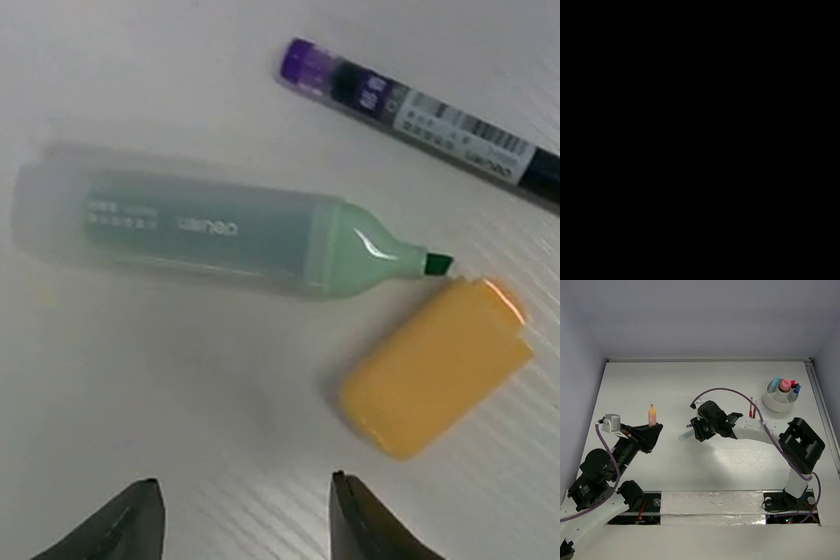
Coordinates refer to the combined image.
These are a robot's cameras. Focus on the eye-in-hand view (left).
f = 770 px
Hey, how wide's the orange cap at pixel column 434, row 366? Give it in millimetres. Spell it out.
Answer:
Twenty-four millimetres.
Guess the length of the orange cap at pixel column 434, row 366. Give it in millimetres. Spell it out.
Answer:
Forty-five millimetres.
Need depth of the pale-green highlighter at pixel column 213, row 236 from the camera. Give it in millimetres. Spell it out.
Answer:
One hundred seventy millimetres.
